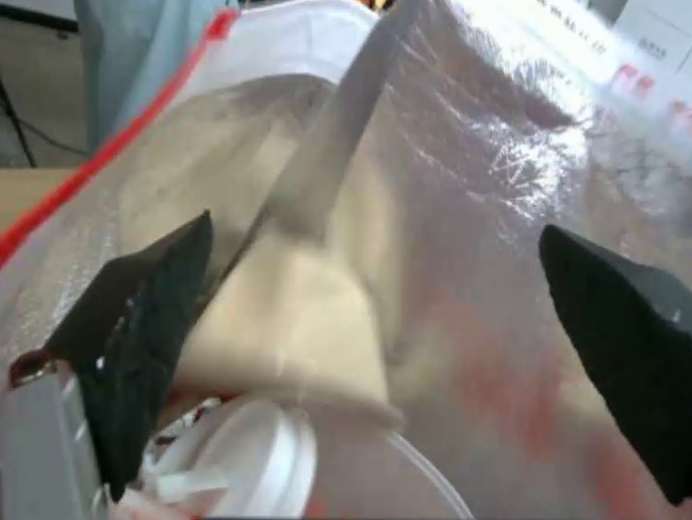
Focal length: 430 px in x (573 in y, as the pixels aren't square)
Depth comparison of point [108, 79] and point [15, 35]: the farther is point [15, 35].
Along the camera's viewing axis, point [106, 372] is 7.7 cm out.
Comparing point [152, 33] with point [120, 319], the object at greater depth is point [152, 33].
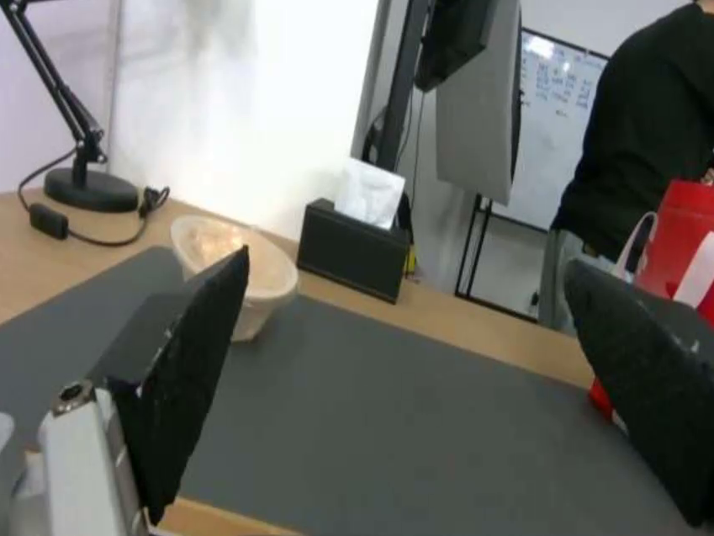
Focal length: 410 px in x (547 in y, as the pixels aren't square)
Depth comparison of point [446, 134] and the bowl at [201, 240]: the farther is point [446, 134].
Along the camera's viewing axis, point [596, 452] is 50.0 cm out.
Comparing point [370, 10] with point [550, 277], the object at greater depth is point [550, 277].
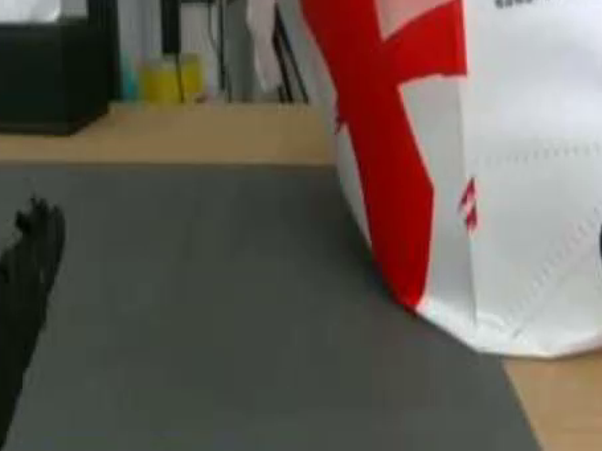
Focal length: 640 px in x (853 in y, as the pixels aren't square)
Depth comparison of the bag at [596, 44] and point [160, 306]: the farther is point [160, 306].
Along the camera's viewing axis, point [146, 356] is 35.3 cm out.
Comparing point [431, 224] with point [319, 233], the object at greater depth is point [319, 233].
